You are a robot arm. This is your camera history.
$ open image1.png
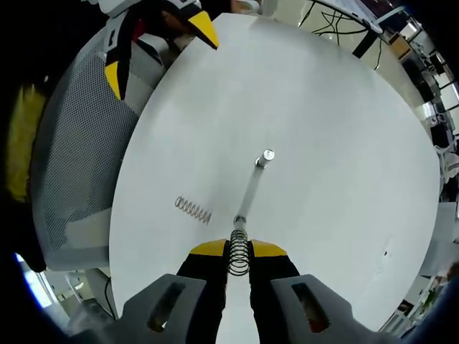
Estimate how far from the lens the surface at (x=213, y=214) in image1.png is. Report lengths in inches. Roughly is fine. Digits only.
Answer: 8
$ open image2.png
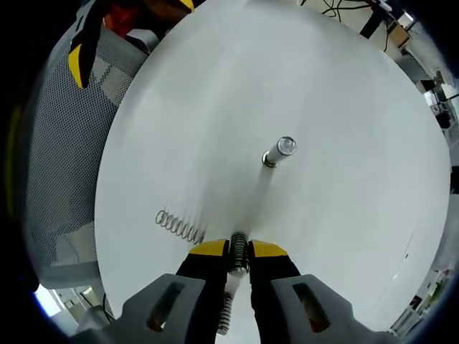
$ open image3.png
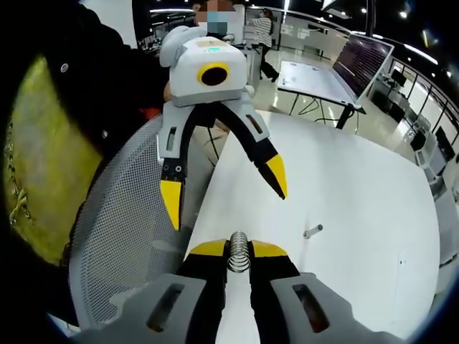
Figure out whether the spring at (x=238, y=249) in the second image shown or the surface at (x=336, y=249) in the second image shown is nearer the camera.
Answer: spring at (x=238, y=249) in the second image shown
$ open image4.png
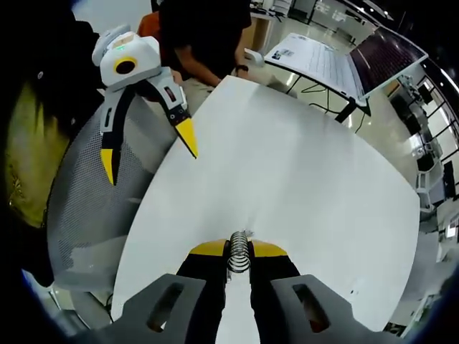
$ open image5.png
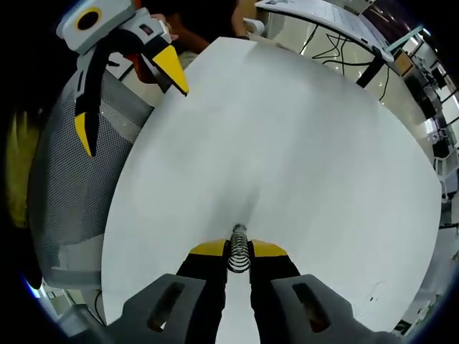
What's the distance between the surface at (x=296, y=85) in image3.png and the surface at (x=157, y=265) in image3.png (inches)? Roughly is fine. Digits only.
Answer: 22
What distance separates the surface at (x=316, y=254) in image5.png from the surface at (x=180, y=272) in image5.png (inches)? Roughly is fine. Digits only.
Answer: 8
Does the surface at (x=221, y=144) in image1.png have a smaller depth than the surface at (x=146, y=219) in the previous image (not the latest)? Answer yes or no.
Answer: yes
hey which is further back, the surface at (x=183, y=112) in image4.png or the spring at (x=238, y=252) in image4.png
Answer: surface at (x=183, y=112) in image4.png
